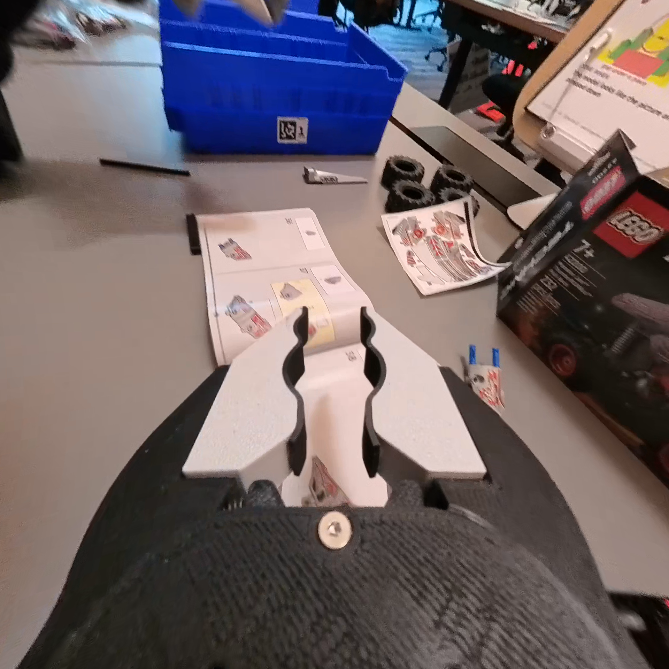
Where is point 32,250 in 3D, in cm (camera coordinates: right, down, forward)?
(-25.9, -7.2, 24.0)

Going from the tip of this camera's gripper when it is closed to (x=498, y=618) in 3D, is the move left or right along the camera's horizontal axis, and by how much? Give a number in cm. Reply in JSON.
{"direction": "right", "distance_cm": 2.4}

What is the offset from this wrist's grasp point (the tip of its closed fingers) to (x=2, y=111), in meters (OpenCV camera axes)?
(-0.303, -0.189, 0.103)

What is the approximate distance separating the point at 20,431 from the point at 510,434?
0.835 feet

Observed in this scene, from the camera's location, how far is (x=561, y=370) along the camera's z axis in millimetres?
247

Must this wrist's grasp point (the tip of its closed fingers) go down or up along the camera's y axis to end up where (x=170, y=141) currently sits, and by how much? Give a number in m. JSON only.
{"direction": "up", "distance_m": 0.238}

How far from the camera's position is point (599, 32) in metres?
0.278

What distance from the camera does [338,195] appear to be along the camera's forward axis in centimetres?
35.9

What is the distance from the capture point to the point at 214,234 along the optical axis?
28.4 centimetres

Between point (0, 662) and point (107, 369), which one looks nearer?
point (0, 662)

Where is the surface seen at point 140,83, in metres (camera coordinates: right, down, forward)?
(-0.308, -0.399, 0.446)

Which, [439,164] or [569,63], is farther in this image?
[439,164]

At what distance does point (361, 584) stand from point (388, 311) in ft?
0.771

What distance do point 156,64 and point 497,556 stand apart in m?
0.760

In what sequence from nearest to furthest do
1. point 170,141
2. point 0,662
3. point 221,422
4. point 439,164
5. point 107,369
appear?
point 221,422, point 0,662, point 107,369, point 170,141, point 439,164

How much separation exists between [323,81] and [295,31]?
0.677ft

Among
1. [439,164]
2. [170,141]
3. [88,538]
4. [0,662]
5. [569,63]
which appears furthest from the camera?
[439,164]

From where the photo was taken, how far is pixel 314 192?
35.5 cm

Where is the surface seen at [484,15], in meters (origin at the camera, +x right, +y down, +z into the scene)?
(0.738, -1.576, 1.385)

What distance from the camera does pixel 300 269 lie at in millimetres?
272

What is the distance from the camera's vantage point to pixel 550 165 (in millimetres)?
660

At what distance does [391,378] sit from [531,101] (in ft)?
1.355

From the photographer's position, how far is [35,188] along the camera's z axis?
282mm

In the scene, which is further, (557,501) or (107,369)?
(107,369)

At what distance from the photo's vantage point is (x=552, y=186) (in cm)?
47.1

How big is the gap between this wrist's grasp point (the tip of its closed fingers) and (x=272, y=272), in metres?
0.133

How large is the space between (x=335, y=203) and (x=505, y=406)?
11.32 inches
